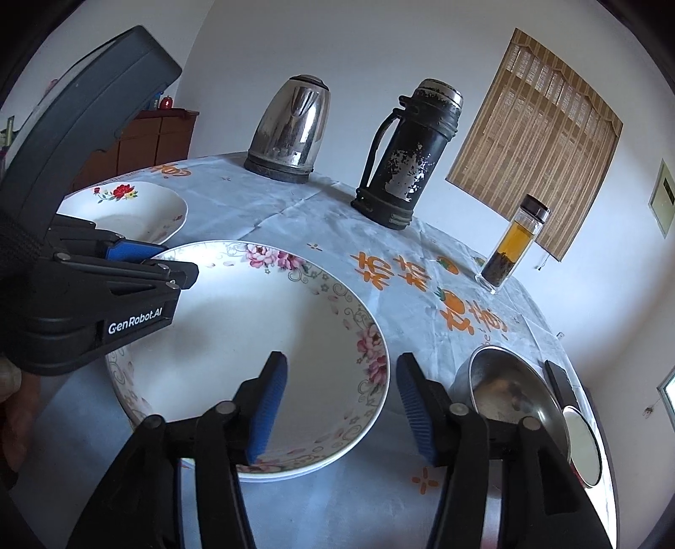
(1) How far into the scene is the steel bowl at pixel column 515, row 393, counting from the camera in inches?
Solution: ~6.7 inches
(2) Estimate how far the spot at pixel column 490, row 91 lies from the steel bowl at pixel column 515, row 393 in the physical scene. I need it in inches.
Solution: ~77.3 inches
(3) What is the depth value of the spot at pixel column 315, row 461 in inches?
Solution: ~3.6 inches
(4) So how far away from us is the spot at pixel column 490, row 91 in this picture in inches?
Solution: ~45.3 inches
